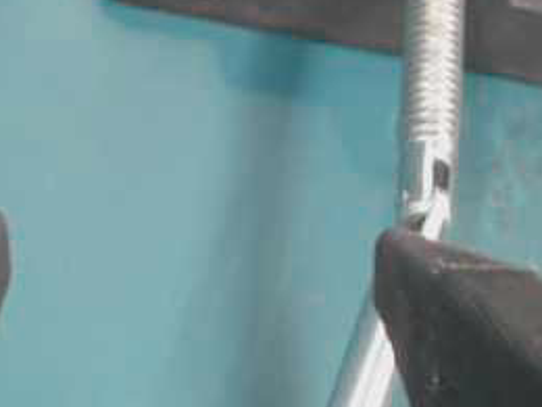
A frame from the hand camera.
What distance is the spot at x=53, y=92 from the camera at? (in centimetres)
33.6 centimetres
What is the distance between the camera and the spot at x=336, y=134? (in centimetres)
34.6 centimetres
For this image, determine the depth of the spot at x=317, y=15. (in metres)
0.354 metres
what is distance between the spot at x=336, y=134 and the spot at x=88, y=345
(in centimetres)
9.0 centimetres
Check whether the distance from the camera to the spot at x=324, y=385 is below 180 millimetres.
No
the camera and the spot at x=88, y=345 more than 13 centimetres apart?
Yes
